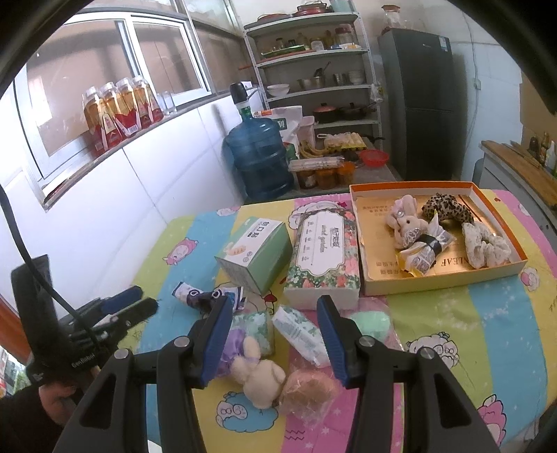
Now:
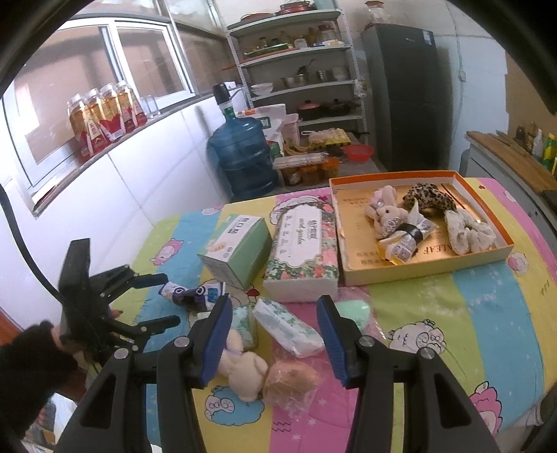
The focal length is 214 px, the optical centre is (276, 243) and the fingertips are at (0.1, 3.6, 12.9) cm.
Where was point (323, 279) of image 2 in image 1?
[345, 289]
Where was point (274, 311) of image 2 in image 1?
[295, 320]
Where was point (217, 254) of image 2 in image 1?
[236, 258]
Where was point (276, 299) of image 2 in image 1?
[296, 307]
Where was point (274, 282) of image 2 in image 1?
[296, 290]
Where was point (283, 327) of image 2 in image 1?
[304, 337]
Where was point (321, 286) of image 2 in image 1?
[342, 296]
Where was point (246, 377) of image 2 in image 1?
[263, 385]
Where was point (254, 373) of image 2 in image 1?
[271, 382]
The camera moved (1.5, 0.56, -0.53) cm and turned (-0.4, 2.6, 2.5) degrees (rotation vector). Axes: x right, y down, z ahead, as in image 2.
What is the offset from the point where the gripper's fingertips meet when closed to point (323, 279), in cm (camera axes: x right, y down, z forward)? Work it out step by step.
Match in image 1: (345, 289)
Lens distortion: too large to triangulate
Depth ≈ 22.3 cm
Right of the camera ≈ 5.1 cm
Down from the camera ≈ 3.9 cm
Offset = (right, down, depth) - fingertips = (5.1, 3.9, 22.3) - (0.1, 3.6, 12.9) = (5.0, 0.3, 9.4) cm
If I closed now, would that point be between the fingertips? no
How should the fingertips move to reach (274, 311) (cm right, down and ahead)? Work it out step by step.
Match in image 1: (295, 320)
Lens distortion: too large to triangulate
Depth ≈ 21.1 cm
Right of the camera ≈ -0.2 cm
Down from the camera ≈ 7.0 cm
Offset = (right, down, depth) - fingertips = (-0.2, 7.0, 21.1) - (0.1, 3.6, 12.9) = (-0.3, 3.4, 8.2) cm
If I closed now, would that point be between the fingertips? no
